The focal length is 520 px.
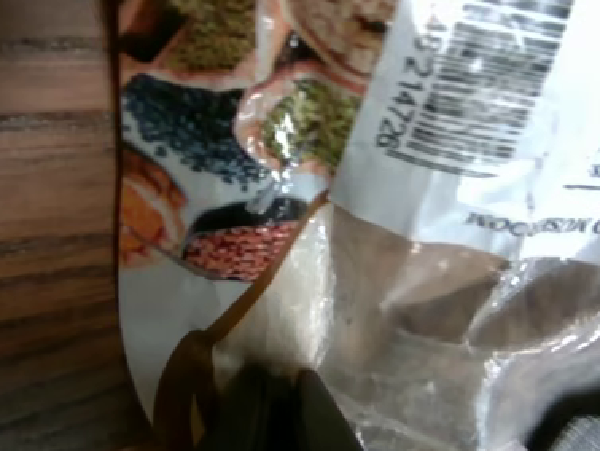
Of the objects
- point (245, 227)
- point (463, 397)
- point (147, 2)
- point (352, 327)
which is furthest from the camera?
point (463, 397)

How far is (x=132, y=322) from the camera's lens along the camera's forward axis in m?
0.072

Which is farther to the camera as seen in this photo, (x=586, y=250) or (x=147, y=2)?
(x=586, y=250)

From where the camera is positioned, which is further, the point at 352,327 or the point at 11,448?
the point at 352,327

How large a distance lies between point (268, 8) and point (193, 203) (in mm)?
26

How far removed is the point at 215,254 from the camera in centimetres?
7.4

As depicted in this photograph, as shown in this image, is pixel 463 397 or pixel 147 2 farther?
pixel 463 397

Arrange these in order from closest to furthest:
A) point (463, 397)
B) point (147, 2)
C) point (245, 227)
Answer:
point (147, 2)
point (245, 227)
point (463, 397)

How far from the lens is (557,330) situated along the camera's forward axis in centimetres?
12.7

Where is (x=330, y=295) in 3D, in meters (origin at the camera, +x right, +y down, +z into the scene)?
(0.005, 0.012, 0.091)

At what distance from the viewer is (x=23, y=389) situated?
0.216ft

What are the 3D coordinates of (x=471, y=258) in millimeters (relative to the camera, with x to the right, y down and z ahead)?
(35, 7, 105)

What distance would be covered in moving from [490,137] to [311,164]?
36mm

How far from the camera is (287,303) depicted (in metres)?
0.085

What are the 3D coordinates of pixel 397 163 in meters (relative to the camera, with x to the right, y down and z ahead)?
(0.016, -0.010, 0.087)

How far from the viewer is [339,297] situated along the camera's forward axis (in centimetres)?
9.4

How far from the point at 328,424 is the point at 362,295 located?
0.030 metres

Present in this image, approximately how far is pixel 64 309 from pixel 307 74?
4.4cm

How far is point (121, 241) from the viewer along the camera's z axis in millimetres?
65

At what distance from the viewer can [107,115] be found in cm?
5.6

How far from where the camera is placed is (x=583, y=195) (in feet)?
0.370

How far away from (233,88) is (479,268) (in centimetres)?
6.8

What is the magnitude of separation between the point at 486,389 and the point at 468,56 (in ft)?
0.263
